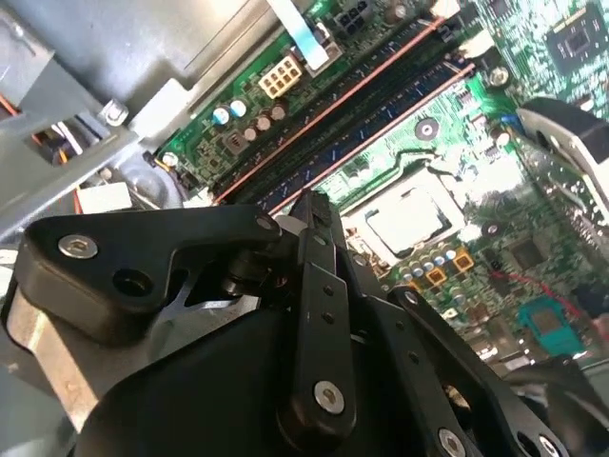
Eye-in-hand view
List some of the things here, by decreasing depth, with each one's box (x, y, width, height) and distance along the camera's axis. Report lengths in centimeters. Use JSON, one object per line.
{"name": "red wire", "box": [491, 271, 90, 46], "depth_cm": 24.3}
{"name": "green motherboard", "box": [160, 0, 449, 363], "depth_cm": 22.2}
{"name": "blue white ribbon cable", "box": [266, 0, 63, 70], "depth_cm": 15.7}

